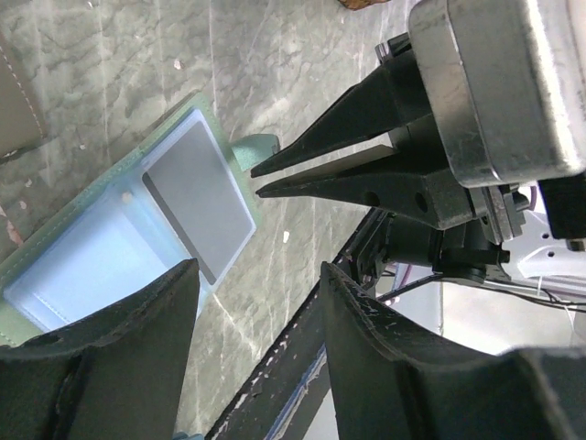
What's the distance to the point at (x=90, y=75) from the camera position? Roughly 17.5 centimeters.
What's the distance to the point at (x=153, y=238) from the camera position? Roughly 20.1 centimeters.
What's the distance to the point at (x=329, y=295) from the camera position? Roughly 12.6 centimeters.
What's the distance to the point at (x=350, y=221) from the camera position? Roughly 43.9 centimeters.
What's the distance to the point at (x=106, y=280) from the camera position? Roughly 18.3 centimeters.
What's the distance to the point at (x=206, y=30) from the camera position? Roughly 23.4 centimeters.
